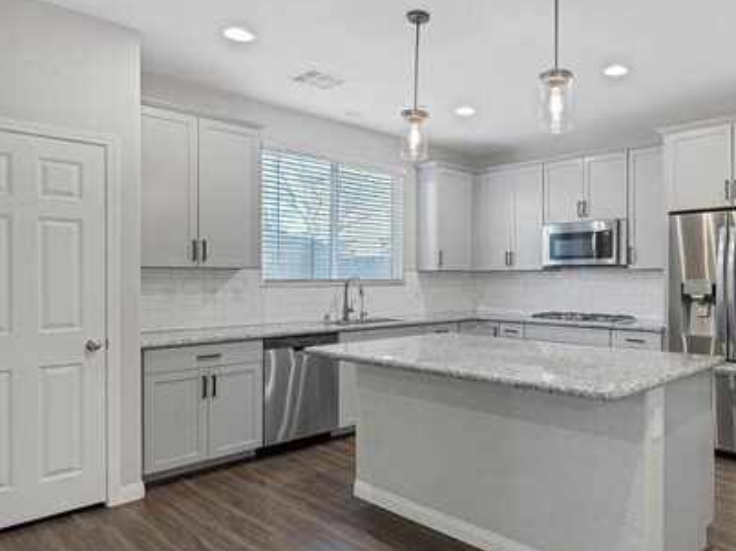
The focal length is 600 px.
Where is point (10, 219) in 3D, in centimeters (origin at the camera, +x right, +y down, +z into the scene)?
(-177, -27, 327)

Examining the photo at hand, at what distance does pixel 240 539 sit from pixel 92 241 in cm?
180

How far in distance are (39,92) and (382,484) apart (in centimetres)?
274

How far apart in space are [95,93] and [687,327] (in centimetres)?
416

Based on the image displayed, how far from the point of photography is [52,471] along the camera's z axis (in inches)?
133

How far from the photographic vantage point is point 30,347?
3316 mm

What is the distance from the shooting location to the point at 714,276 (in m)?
4.12

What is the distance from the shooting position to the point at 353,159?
569 cm

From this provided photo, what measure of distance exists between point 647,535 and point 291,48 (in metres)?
3.31

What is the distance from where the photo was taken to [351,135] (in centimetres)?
569

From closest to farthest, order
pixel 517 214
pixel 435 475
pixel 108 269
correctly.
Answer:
pixel 435 475 < pixel 108 269 < pixel 517 214

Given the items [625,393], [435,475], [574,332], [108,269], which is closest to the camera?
[625,393]

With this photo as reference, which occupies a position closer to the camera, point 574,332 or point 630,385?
point 630,385

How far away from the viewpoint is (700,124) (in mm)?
4320

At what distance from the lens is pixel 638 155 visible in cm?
507

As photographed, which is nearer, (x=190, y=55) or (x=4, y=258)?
(x=4, y=258)

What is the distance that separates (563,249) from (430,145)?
1.75m

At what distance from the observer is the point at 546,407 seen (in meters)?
2.46

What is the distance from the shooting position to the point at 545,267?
18.8 ft

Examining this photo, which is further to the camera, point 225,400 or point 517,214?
point 517,214

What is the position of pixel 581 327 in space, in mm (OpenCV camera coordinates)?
(1854, 451, 5038)

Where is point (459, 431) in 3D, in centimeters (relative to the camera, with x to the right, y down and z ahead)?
(44, 75, 283)

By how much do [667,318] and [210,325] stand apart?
349cm
